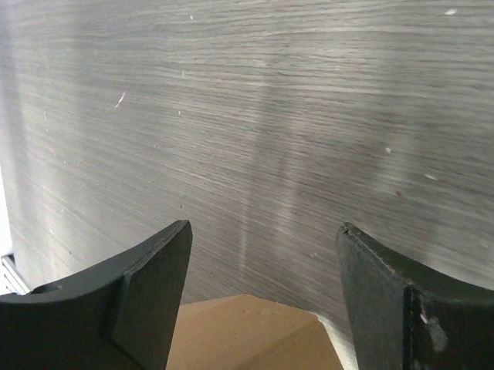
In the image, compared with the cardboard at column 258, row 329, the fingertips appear higher.
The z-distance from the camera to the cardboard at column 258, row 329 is 7 inches.
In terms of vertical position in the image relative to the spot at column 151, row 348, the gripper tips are further up.
